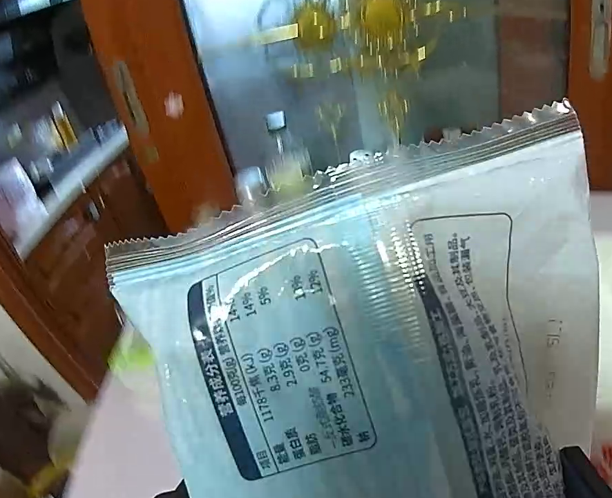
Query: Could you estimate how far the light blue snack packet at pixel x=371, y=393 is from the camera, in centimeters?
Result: I'd say 7.9 cm.
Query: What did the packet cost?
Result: Can't tell from the photo.
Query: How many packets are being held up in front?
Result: Just one.
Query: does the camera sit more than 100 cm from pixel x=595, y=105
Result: no
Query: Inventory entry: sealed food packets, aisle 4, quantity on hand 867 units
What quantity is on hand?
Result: 867 units.
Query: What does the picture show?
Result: The back of a pale blue and white plastic packet with Chinese text and a nutrition table, held up in a room with reddish-brown wooden cabinets and a glass door.
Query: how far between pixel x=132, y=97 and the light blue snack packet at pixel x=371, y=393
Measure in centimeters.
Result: 80.7 cm
